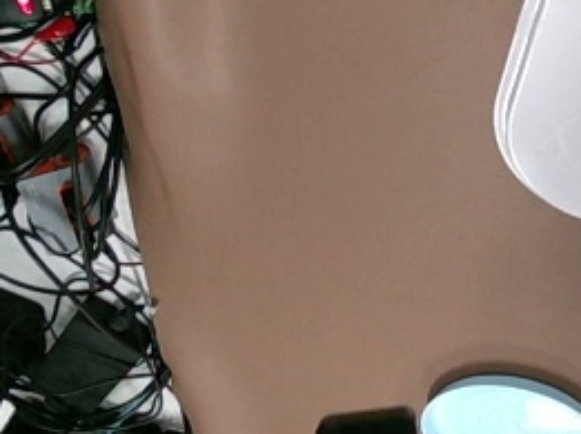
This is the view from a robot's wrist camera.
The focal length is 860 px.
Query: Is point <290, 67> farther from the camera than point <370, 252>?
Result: no
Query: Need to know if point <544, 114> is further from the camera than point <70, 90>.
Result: no
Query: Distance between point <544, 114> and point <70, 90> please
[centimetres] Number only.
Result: 43.8
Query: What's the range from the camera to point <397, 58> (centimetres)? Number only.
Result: 58.1
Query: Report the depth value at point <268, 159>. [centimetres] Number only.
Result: 68.8
